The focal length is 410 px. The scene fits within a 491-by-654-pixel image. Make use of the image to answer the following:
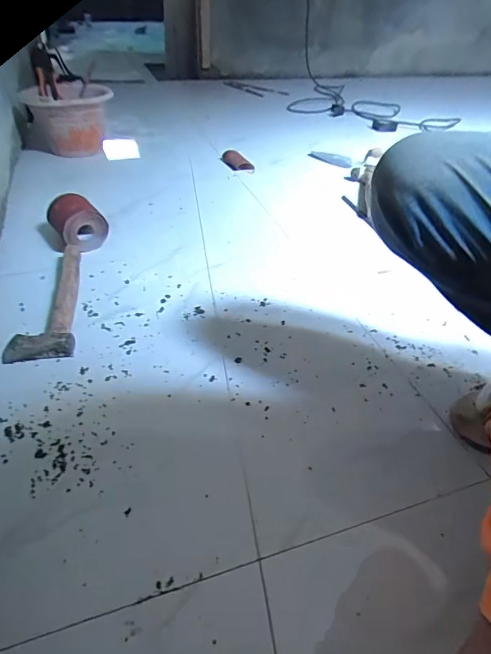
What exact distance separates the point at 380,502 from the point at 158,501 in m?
0.24

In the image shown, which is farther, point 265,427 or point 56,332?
point 56,332

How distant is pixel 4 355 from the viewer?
0.60 m

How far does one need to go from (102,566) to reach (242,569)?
5.32 inches

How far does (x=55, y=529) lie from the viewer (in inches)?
16.60

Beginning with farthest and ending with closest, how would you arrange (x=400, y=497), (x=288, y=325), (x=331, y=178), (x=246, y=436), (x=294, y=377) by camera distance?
1. (x=331, y=178)
2. (x=288, y=325)
3. (x=294, y=377)
4. (x=246, y=436)
5. (x=400, y=497)

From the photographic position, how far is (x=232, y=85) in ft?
8.31

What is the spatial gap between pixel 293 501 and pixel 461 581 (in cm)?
17.4

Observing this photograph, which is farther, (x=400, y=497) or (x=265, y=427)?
(x=265, y=427)

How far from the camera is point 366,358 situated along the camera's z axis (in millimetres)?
624

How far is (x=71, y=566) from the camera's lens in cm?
39.4

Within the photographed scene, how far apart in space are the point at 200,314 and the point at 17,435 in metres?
0.32

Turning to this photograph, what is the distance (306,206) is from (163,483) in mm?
1044

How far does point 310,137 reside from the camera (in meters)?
1.82

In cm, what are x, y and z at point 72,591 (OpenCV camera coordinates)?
(-16.1, 24.5, 37.7)

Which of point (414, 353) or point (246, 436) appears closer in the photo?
point (246, 436)

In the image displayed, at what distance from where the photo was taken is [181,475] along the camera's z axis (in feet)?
1.53

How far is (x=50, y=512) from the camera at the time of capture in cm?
43.6

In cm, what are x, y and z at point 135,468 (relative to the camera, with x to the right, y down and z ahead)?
(-12.7, 16.4, 47.2)

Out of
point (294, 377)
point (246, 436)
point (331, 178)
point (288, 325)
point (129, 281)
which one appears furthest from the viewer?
point (331, 178)

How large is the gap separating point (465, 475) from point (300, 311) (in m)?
0.35

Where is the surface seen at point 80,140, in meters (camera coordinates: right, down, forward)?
(-0.551, -0.623, 1.359)

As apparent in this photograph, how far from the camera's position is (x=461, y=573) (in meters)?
0.40
